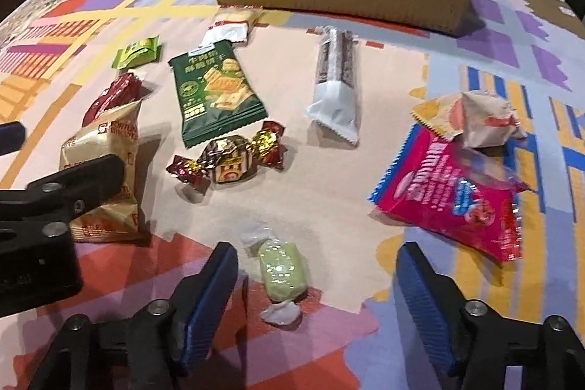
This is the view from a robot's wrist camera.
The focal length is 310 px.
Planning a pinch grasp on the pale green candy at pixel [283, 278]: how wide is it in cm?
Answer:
Around 1.8 centimeters.
